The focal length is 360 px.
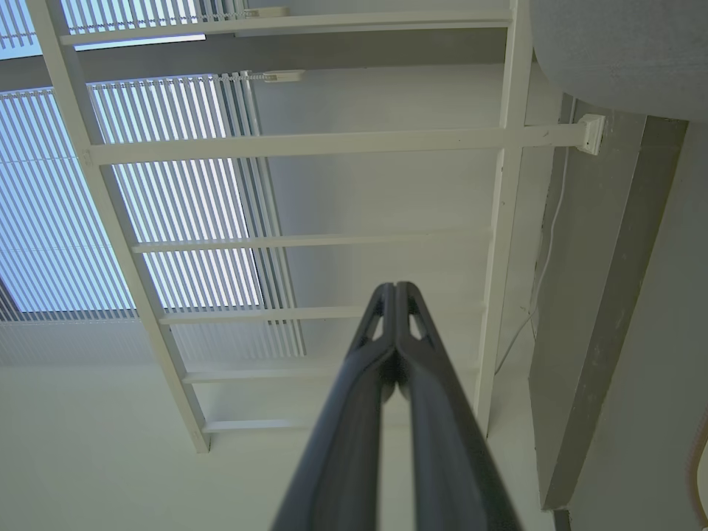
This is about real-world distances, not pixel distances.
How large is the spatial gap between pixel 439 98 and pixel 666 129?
1.332 feet

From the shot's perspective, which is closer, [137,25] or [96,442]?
[137,25]

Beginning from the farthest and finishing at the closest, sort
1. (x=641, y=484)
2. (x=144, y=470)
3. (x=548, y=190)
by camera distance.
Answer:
(x=144, y=470), (x=548, y=190), (x=641, y=484)

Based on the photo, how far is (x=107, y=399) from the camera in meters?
1.106

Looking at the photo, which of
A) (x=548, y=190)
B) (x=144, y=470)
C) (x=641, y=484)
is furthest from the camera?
(x=144, y=470)

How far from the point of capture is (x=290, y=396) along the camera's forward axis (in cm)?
105.5

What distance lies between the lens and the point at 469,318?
3.058ft

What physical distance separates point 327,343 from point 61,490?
842mm

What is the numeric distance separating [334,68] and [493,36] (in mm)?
312

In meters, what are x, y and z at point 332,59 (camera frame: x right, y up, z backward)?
(-0.041, 0.404, -0.704)

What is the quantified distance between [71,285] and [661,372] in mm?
1414

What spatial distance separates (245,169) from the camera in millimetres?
844

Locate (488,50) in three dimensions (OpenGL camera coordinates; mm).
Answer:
(263, 421, -677)

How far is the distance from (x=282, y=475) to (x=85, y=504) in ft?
1.789

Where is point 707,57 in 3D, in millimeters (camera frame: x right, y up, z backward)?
(180, 107, -161)

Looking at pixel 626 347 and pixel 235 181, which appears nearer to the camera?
pixel 626 347

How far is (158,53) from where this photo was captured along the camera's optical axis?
72.8 centimetres

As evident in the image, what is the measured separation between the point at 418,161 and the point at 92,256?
35.28 inches

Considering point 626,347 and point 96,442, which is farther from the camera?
point 96,442

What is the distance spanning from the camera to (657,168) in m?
0.518

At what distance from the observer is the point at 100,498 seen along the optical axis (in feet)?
3.305

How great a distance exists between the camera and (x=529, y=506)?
978mm

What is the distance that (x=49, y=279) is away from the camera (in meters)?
1.053
